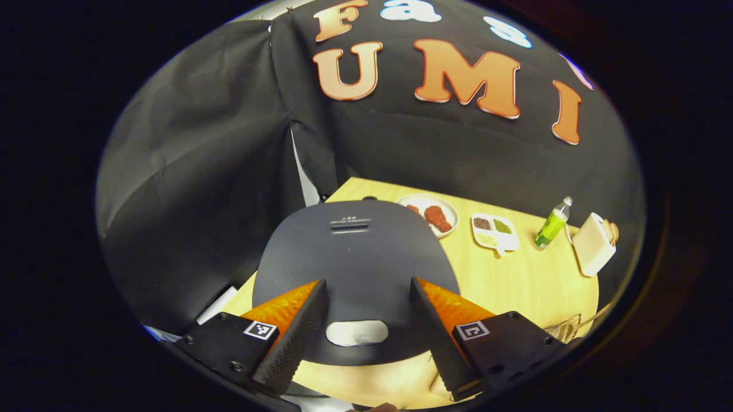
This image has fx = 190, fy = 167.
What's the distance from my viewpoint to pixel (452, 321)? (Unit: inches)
3.0
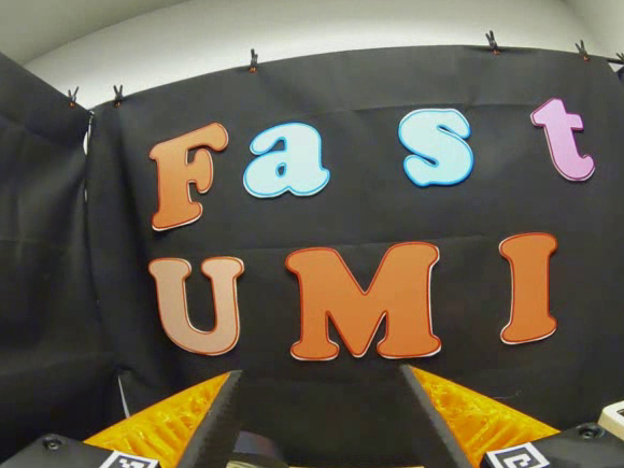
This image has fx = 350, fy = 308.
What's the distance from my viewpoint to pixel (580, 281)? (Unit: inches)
25.5
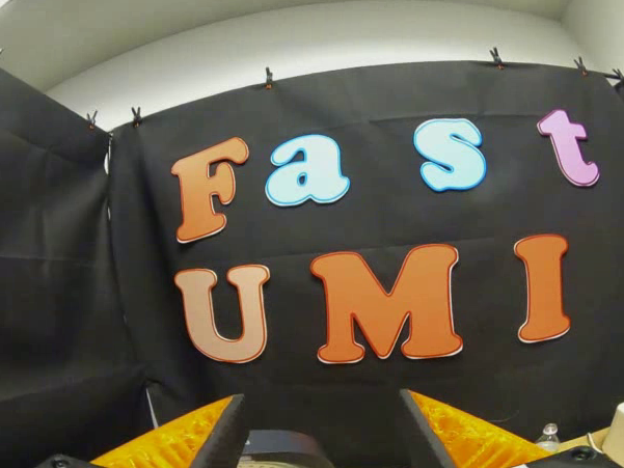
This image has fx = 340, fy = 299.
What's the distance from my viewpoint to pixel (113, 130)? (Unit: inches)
44.4
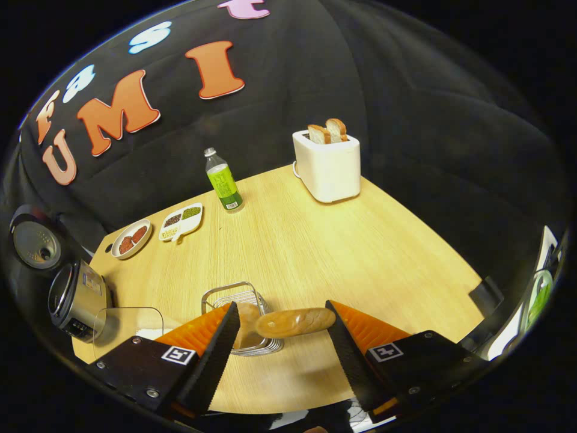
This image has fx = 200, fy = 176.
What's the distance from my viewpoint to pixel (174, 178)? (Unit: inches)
26.1
